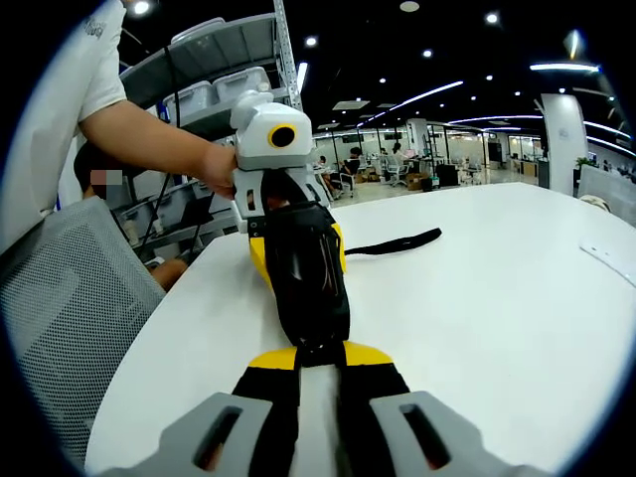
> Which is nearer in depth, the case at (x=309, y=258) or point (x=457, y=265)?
The case at (x=309, y=258).
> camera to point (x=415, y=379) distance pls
90 mm.
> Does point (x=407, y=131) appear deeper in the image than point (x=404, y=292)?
Yes.
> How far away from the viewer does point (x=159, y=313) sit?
187 mm.
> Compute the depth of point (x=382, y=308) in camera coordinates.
154 mm.
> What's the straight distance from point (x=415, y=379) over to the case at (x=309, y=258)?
92 mm.
